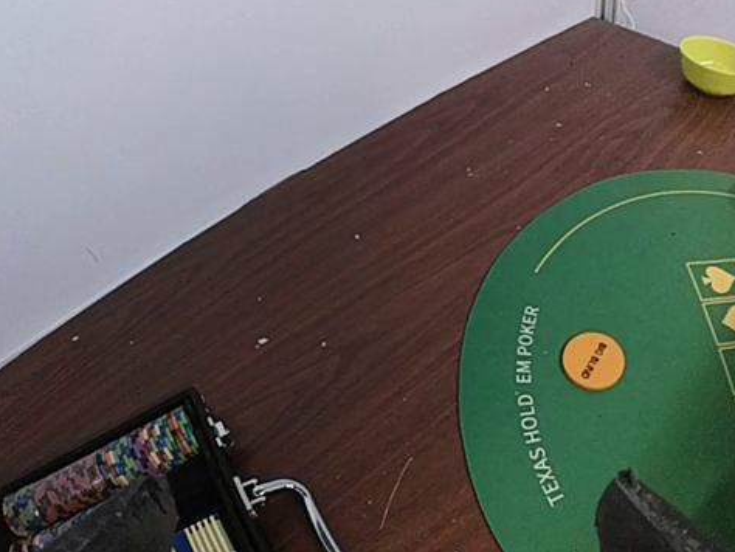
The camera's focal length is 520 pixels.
What distance along the pointing axis separates the jaws from the metal handle?
6.1 inches.

gripper to the orange button: go left or go right?
Right.

The gripper needs to line up with the metal handle; what side-to-side move does that take?
Left: 3.3 inches.

Distance the end effector must still advance to draw even with the orange button?
9.1 inches.

